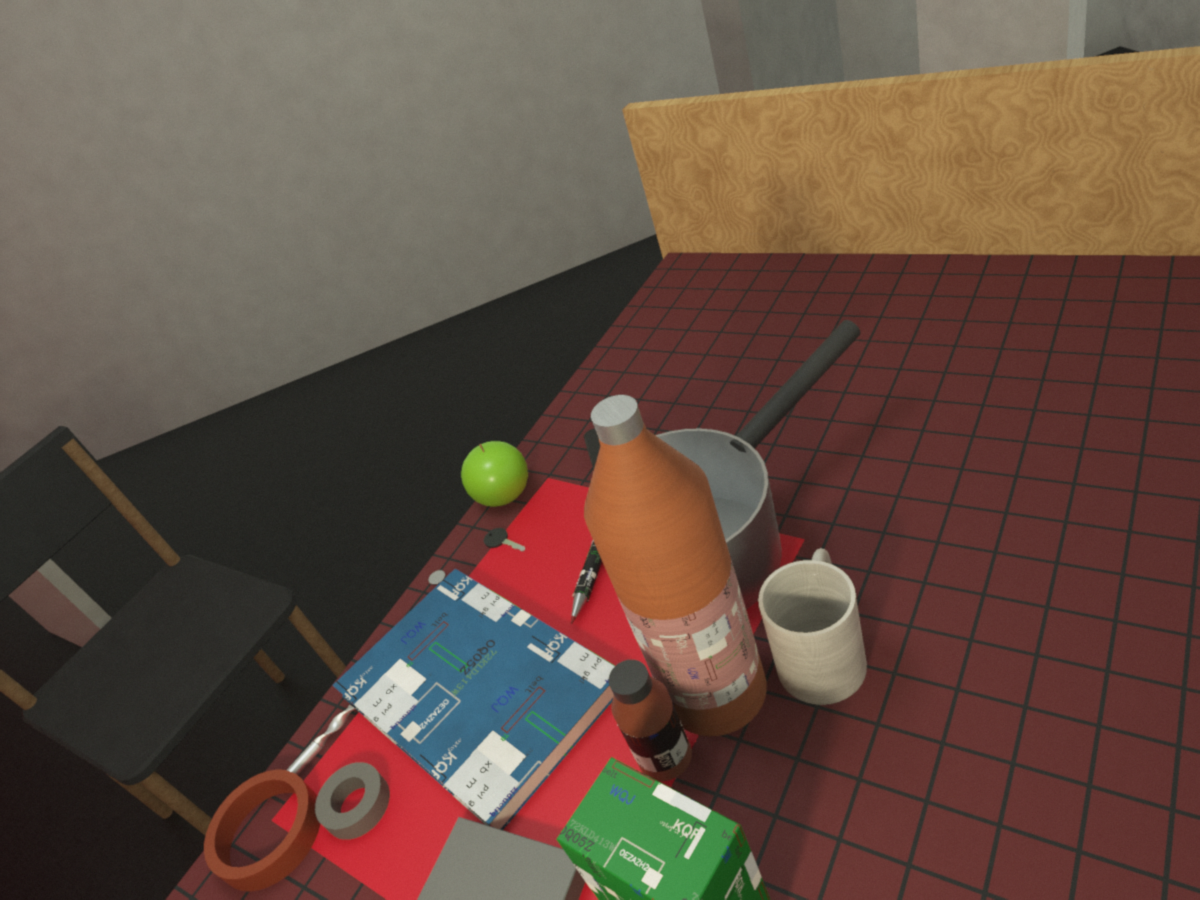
closer to camera: the spot at (465, 638) or the bottle at (673, 572)? Answer: The nearer one is the bottle at (673, 572).
closer to camera: the marker at (586, 581) or the spot at (418, 28)? Answer: The nearer one is the marker at (586, 581).
closer to camera: the spot at (927, 408) or the spot at (1163, 620)? Answer: The nearer one is the spot at (1163, 620).
closer to camera: the spot at (688, 639) or the spot at (905, 626)? Answer: The nearer one is the spot at (688, 639).
Is the spot at (839, 679) nearer than 1m to the camera or not? Answer: yes
